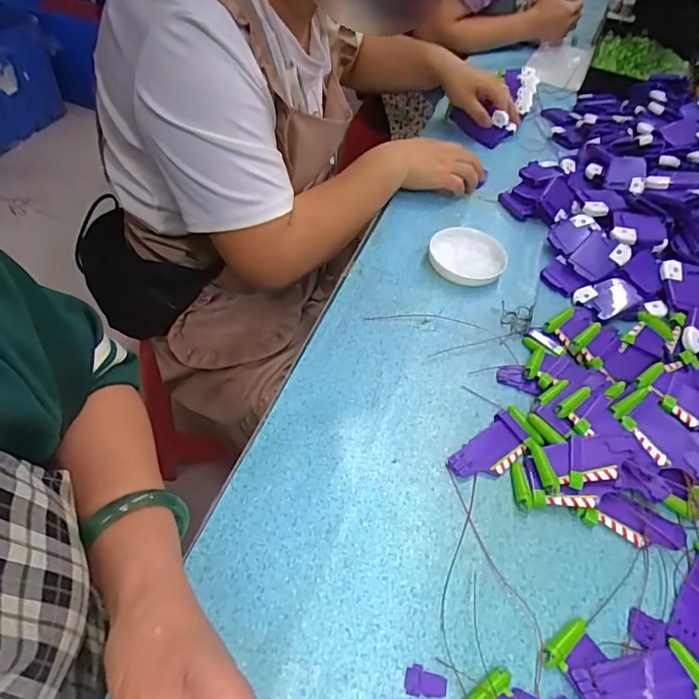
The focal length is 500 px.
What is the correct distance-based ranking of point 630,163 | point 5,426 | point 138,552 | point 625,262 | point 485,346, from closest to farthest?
point 5,426 < point 138,552 < point 485,346 < point 625,262 < point 630,163

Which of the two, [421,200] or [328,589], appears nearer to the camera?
[328,589]

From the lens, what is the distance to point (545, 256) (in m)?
0.633

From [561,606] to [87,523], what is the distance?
0.337 metres

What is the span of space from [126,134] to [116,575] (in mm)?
495

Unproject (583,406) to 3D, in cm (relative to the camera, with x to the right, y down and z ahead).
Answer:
(20.9, 5.1, 44.6)

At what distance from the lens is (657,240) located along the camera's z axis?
1.979ft

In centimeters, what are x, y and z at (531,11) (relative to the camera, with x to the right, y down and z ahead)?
(37.2, -69.1, 102.1)

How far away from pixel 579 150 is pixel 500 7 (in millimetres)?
579

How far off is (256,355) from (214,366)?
6.2 cm

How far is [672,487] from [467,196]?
1.495 ft

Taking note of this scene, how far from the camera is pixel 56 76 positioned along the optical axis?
2.082m

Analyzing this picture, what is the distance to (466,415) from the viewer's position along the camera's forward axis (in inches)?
18.60

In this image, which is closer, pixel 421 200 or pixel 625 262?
pixel 625 262

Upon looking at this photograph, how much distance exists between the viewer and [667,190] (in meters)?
0.642

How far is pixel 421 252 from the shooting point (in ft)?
2.008

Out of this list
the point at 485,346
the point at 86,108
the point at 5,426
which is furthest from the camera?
the point at 86,108

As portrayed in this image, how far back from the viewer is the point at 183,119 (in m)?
0.500

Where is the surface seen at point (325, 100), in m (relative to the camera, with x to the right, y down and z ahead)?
(-0.035, -0.361, 0.725)

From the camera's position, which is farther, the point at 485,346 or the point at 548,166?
the point at 548,166

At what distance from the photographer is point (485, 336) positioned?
53.4 centimetres

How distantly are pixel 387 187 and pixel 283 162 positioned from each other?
0.462 feet

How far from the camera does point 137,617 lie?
25.5 cm
